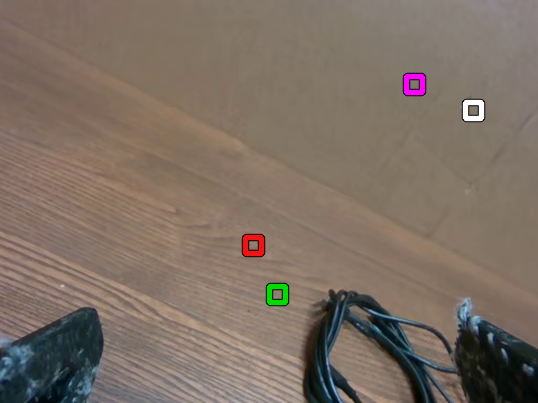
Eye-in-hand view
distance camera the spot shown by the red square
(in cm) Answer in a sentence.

Its depth is about 40.4 cm.

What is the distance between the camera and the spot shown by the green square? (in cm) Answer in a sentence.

The spot shown by the green square sits about 36.0 cm away.

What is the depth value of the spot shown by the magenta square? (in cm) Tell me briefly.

Close to 53.6 cm.

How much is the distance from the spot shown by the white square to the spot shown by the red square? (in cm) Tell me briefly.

roughly 40.6 cm

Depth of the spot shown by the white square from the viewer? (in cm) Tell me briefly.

About 54.2 cm from the camera.

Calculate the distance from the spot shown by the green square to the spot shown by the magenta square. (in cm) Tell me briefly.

38.3 cm or so.

